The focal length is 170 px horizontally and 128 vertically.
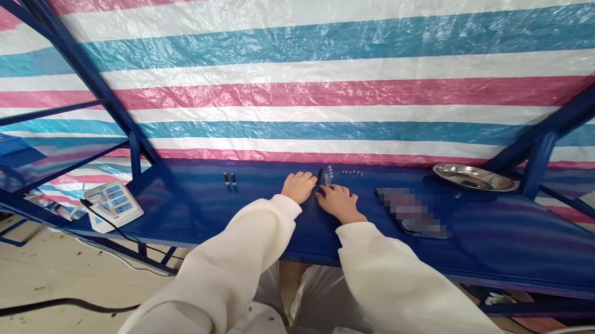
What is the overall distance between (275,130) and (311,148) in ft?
0.470

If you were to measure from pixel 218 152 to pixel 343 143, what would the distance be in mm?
438

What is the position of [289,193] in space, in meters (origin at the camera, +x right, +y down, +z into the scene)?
(-0.019, 0.079, 0.383)

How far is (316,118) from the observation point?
538 millimetres

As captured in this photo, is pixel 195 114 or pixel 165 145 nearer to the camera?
pixel 195 114

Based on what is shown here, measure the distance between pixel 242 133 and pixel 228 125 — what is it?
0.188 feet

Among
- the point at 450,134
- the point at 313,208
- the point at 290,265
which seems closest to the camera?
the point at 313,208

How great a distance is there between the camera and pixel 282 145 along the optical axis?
0.579 meters

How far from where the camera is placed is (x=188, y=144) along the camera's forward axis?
1.826 feet

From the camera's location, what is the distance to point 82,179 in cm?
72.2

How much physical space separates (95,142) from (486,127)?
4.279ft

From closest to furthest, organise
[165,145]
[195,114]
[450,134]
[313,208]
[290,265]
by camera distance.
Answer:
[313,208]
[195,114]
[165,145]
[450,134]
[290,265]

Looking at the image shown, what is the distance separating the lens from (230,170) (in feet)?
2.098

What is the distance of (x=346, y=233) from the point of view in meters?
0.333

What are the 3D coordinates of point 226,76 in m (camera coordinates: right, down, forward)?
(-0.189, -0.317, 0.430)

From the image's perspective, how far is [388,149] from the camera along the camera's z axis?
24.93 inches

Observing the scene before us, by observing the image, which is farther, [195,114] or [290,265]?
[290,265]

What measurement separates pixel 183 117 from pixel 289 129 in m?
0.351

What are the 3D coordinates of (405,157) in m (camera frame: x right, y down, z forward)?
(0.333, -0.039, 0.645)

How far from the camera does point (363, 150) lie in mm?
622

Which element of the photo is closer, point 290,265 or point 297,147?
point 297,147

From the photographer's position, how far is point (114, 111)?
1.345 ft

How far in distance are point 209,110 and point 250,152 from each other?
0.723 feet
